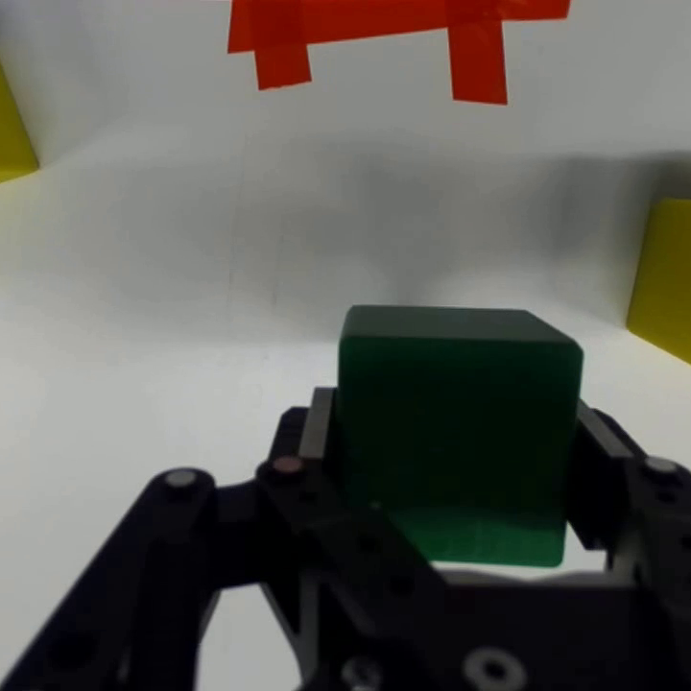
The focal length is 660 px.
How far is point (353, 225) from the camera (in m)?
0.243
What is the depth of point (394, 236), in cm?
24.3
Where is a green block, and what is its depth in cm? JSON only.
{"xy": [460, 427], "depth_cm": 14.3}
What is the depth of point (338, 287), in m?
0.249
